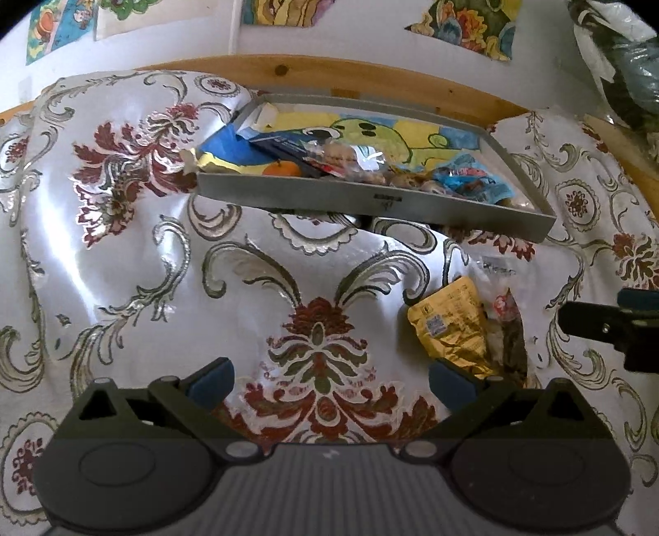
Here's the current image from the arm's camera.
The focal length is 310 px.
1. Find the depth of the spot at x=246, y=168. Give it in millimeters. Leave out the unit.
283
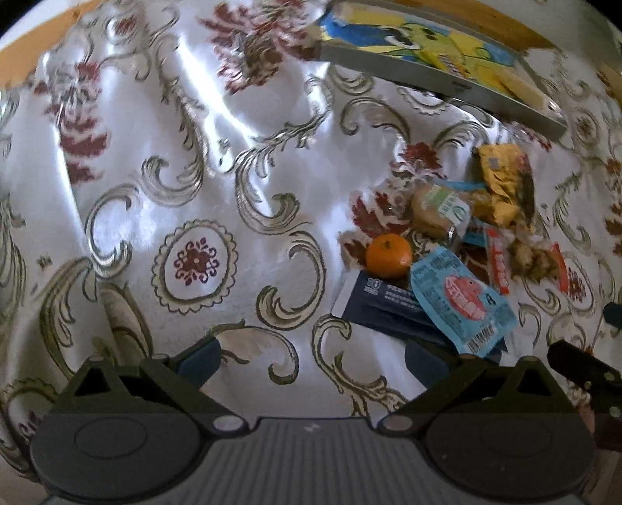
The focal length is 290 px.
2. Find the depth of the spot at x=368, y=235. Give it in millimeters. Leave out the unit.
244
